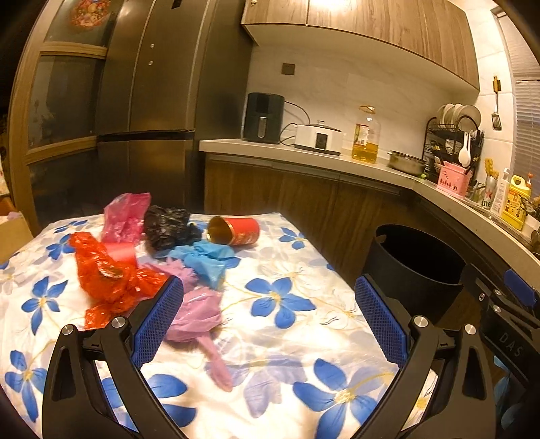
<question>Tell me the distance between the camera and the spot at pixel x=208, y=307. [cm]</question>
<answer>20.2</answer>
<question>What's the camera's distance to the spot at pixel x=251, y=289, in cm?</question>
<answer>28.5</answer>
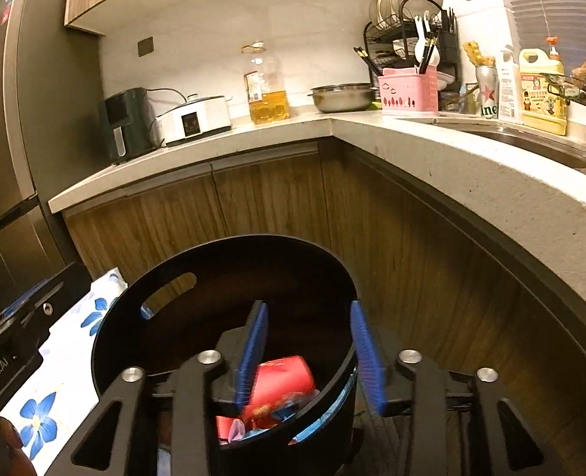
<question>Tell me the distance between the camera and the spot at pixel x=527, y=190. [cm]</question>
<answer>11.0</answer>
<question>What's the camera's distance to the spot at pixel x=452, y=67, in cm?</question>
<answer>71.1</answer>
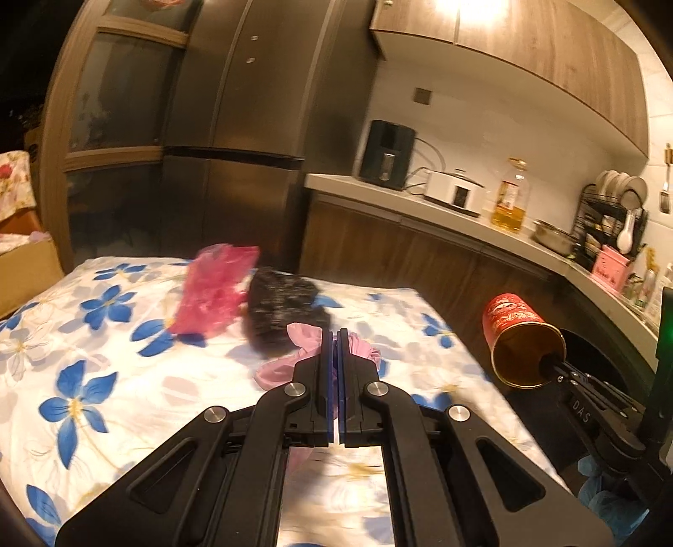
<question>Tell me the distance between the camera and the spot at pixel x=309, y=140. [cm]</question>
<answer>77.2</answer>
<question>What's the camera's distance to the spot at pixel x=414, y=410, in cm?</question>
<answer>7.0</answer>
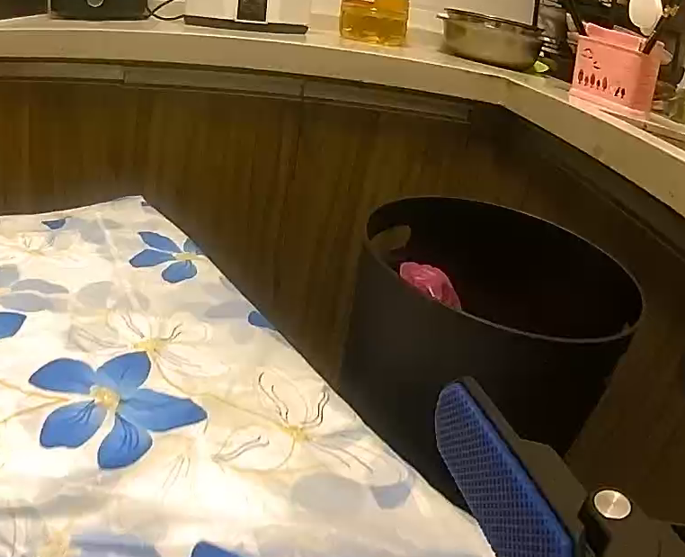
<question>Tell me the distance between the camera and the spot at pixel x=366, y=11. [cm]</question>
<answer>111.6</answer>
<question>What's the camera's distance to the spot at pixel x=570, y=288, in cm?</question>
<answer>47.4</answer>
